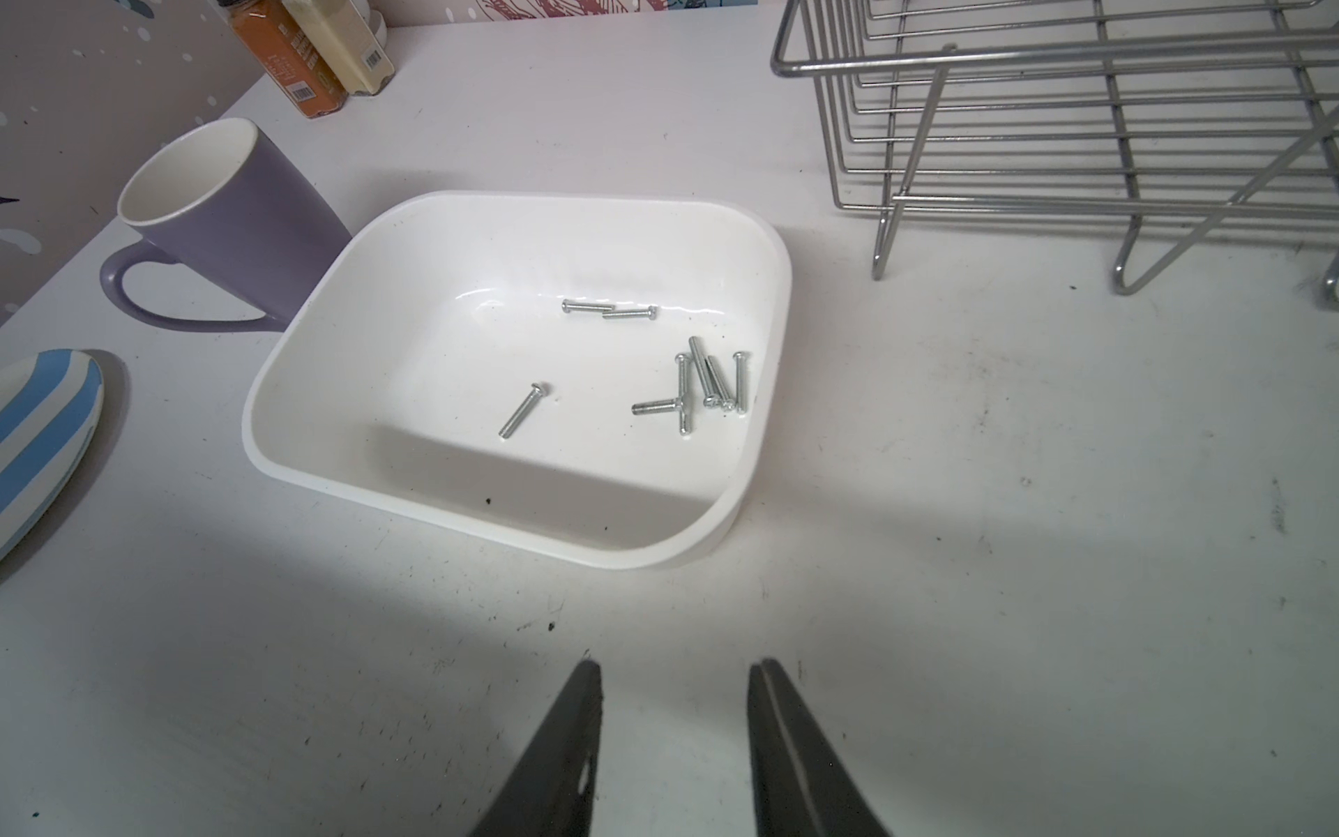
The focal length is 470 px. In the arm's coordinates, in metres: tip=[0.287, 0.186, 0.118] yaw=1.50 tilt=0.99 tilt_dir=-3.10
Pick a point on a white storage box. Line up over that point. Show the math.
White storage box: pixel (250, 427)
Where the gripper would land: (719, 693)
Error right in the image: about -0.204 m
Error up in the image: about 0.097 m
Image right, in the arm's axes = (cos(yaw), sin(yaw)) = (cos(1.50), sin(1.50)) = (0.071, 0.997)
Image up, in the arm's axes = (-sin(yaw), cos(yaw)) = (-0.997, 0.071)
Move = error right * image right + error up * image up = -0.204 * (0.071, 0.997) + 0.097 * (-0.997, 0.071) = (-0.111, -0.197) m
Goal = tip + move = (0.287, 0.186) + (-0.111, -0.197) = (0.176, -0.011) m
Distance to move = sqrt((-0.111)^2 + (-0.197)^2) = 0.226 m
Lined up already (within 0.02 m)? 0.226 >= 0.02, so no
